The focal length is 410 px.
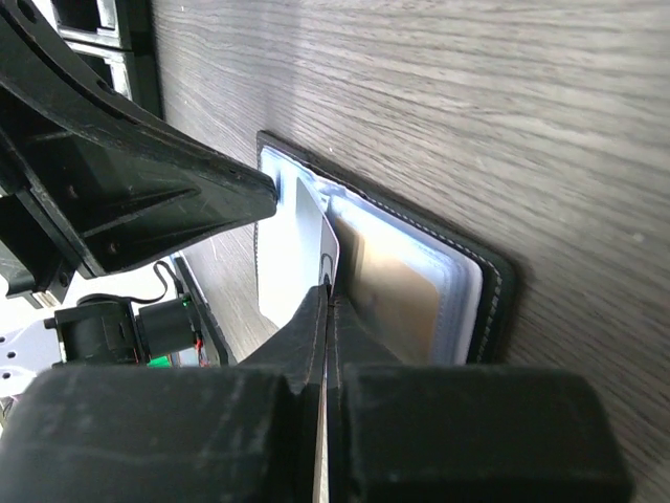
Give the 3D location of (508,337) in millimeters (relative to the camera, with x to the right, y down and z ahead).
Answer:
(42, 21, 100)

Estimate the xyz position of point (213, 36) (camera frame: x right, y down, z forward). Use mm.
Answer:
(-74, -129, 245)

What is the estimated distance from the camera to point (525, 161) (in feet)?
0.283

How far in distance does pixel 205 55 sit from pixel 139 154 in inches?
5.84

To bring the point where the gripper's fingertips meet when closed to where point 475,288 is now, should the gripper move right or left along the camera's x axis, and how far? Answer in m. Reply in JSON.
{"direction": "right", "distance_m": 0.036}

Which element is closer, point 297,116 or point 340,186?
point 340,186

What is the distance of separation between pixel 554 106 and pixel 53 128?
15.1cm

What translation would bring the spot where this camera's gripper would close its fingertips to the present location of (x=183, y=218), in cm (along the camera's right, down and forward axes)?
(-6.4, -3.2, 2.9)

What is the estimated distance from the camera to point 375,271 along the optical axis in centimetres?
13.3

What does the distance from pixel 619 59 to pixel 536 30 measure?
0.057 feet

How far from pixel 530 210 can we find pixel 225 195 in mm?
127

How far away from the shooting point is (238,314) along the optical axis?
0.345 metres

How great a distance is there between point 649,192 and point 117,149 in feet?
0.504

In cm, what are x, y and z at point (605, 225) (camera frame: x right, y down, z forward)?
(5.0, -0.5, 7.5)

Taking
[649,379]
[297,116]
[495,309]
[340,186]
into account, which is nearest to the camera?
[649,379]

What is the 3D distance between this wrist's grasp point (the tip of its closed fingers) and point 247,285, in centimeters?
16.1

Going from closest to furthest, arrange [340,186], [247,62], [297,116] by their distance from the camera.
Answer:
[340,186]
[297,116]
[247,62]

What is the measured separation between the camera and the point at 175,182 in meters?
0.166

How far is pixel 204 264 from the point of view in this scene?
42.3cm

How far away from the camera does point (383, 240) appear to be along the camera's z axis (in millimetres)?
126

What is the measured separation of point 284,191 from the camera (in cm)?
18.4

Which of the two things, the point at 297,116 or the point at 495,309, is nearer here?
the point at 495,309

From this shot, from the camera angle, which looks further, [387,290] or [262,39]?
[262,39]

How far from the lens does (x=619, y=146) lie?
7.0 centimetres

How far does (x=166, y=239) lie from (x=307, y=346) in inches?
4.55

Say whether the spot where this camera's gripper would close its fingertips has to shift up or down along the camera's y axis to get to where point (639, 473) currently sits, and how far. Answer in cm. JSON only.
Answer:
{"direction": "down", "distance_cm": 2.5}

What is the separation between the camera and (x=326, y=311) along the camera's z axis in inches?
4.76
